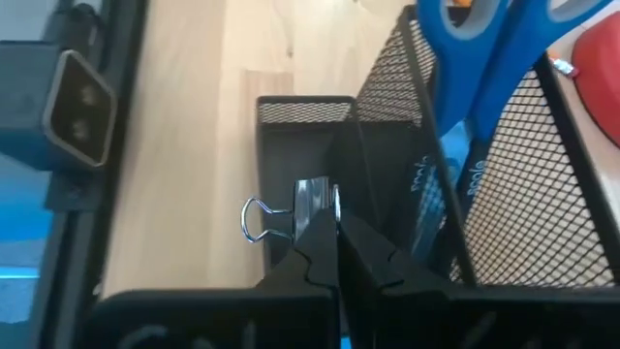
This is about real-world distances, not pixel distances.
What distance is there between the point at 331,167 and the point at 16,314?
16.8cm

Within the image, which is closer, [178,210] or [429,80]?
[429,80]

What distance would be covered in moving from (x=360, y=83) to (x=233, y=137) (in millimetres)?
95

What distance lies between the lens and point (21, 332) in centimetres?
14.2

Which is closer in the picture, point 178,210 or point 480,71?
point 480,71

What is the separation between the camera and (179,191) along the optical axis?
17.5 centimetres

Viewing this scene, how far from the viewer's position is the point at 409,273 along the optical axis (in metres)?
0.064

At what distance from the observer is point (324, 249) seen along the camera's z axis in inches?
2.95

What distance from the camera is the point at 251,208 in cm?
17.8

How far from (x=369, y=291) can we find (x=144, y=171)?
153 mm

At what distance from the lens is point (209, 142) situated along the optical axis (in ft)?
0.611

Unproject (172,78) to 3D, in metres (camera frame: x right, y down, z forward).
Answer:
(-0.085, -0.060, 0.195)

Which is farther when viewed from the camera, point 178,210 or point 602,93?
point 602,93

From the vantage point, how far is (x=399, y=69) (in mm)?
126

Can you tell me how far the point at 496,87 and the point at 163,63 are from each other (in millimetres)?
183

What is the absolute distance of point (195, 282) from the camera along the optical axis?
162 millimetres

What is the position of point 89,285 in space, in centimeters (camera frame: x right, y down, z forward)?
(-10.8, 5.3, 15.3)
